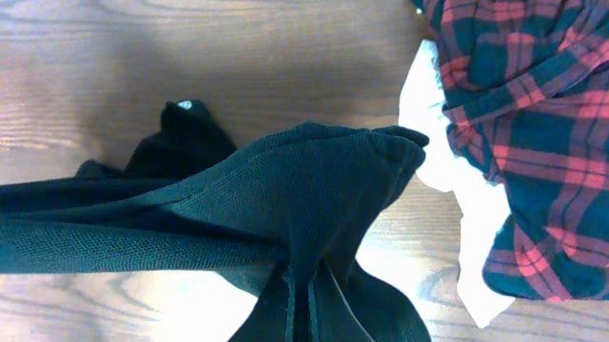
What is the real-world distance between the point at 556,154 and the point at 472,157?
7.6 centimetres

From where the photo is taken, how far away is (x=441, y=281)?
0.387 m

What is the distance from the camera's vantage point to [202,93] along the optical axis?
0.469 meters

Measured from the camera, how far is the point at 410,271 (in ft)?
1.294

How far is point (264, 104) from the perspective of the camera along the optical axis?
1.478 feet

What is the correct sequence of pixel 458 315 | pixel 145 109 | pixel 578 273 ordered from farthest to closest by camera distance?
pixel 145 109 > pixel 458 315 > pixel 578 273

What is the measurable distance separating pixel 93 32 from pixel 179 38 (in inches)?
6.33

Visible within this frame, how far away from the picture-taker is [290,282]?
7.5 centimetres

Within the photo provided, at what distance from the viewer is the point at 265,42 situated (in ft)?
1.507

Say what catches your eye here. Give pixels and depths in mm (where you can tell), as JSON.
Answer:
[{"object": "plaid garment", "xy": [533, 142], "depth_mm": 318}, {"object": "black shirt", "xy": [284, 205]}]

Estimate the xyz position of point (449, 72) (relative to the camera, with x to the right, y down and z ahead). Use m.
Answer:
(0.169, -0.111, 0.351)

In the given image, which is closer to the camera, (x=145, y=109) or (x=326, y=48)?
(x=326, y=48)

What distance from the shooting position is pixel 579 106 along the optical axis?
31.2cm

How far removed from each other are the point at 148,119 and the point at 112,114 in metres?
0.067

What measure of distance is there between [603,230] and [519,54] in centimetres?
19.5

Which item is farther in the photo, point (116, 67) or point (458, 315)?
point (116, 67)

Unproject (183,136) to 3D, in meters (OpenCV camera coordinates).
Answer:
(-0.172, -0.049, 0.449)

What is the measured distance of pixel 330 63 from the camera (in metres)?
0.439
